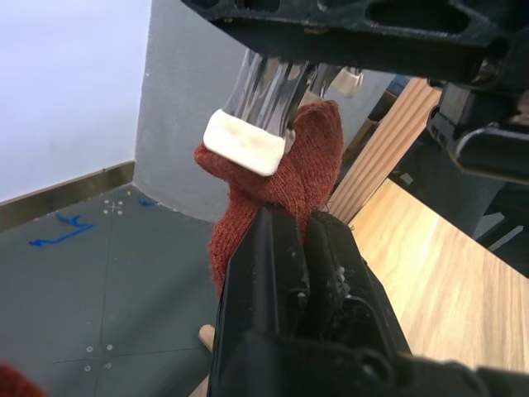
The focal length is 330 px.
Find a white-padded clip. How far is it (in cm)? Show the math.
Position in the image: (246, 145)
Edge pixels: (207, 126), (280, 161)
Size in the image = sqrt((280 - 207)^2 + (161 - 126)^2) = 81 px
Real size: about 2.0 cm
Distance = focal length * real size / size in the image = 330 * 2.0 / 81 = 8.1 cm
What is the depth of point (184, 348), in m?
0.784
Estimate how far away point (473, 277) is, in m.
0.400
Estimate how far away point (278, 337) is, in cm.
5.1
